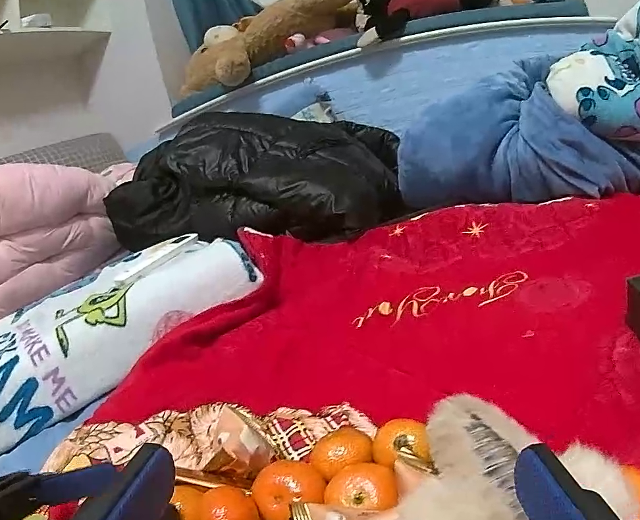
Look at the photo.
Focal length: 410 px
Which is further off, point (x=202, y=80) or point (x=311, y=264)?
=> Point (x=202, y=80).
What is the depth value of point (x=125, y=195)? A rough figure will do.
=> ~37 inches.
quick check: point (x=198, y=272) or point (x=292, y=364) closer to cam?
=> Point (x=292, y=364).
Guess how far point (x=455, y=328) is from the lens. A rough figure will do.
=> ~13 inches.
Point (x=287, y=62) — depth? A rough figure will do.
=> ~48 inches.
